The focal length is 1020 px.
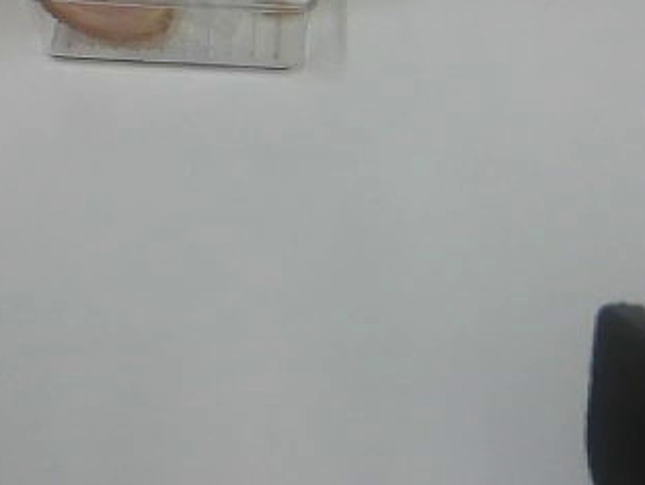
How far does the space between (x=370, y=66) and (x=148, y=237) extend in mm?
138

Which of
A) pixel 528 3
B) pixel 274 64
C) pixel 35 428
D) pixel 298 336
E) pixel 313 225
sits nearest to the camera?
pixel 35 428

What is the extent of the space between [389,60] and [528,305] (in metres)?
0.14

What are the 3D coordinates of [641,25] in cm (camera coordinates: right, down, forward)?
(15.5, -10.6, 50.5)

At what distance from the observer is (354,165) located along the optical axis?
0.45m

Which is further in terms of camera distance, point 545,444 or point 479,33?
point 479,33

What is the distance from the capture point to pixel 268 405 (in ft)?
1.25

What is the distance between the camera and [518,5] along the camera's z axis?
20.00 inches

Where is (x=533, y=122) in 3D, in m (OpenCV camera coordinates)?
(0.094, -0.054, 0.467)

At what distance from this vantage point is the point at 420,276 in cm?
41.7

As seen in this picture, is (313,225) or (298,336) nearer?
(298,336)

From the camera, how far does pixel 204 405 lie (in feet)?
1.25

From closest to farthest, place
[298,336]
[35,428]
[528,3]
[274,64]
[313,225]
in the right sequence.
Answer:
1. [35,428]
2. [298,336]
3. [313,225]
4. [274,64]
5. [528,3]

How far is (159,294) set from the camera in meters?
0.40

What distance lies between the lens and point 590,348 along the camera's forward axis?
1.326 ft

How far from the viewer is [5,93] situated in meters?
0.46

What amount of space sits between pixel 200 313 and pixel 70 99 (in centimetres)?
12.7

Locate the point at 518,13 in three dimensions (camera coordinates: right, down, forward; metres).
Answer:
(0.097, -0.113, 0.505)

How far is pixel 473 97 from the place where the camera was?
0.47 meters

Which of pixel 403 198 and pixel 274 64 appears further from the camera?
pixel 274 64

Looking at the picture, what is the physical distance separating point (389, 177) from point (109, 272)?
0.12 meters

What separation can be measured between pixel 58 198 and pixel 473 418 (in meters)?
0.19
